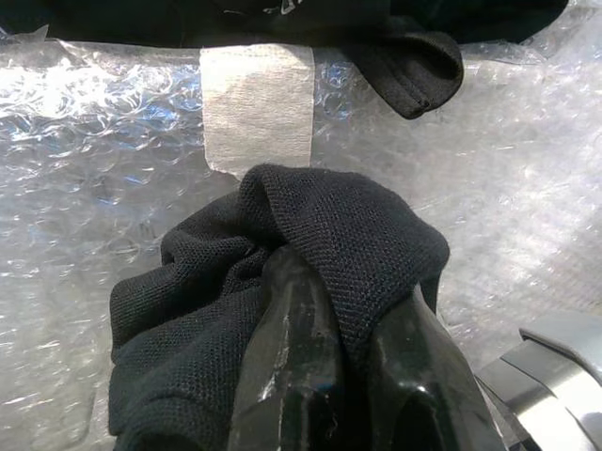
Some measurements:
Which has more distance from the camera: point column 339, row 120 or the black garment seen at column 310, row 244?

point column 339, row 120

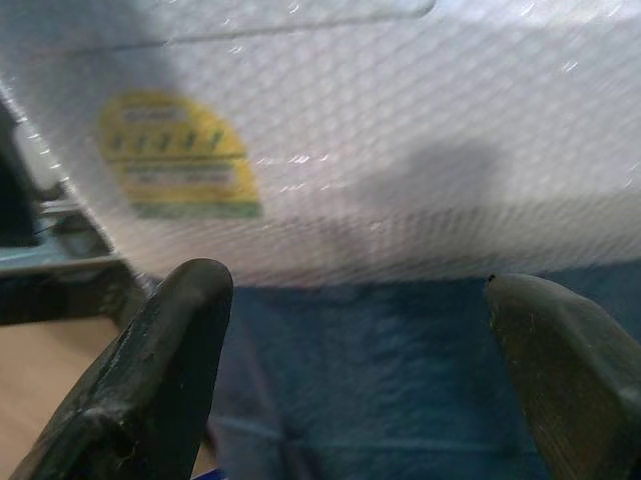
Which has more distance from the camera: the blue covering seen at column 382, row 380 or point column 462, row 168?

the blue covering seen at column 382, row 380

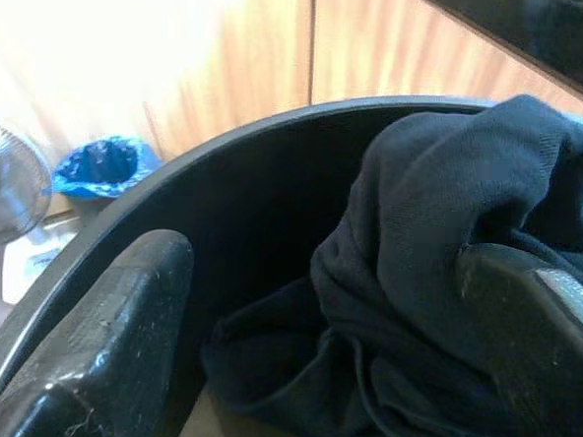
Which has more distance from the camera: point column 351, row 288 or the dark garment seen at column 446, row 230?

point column 351, row 288

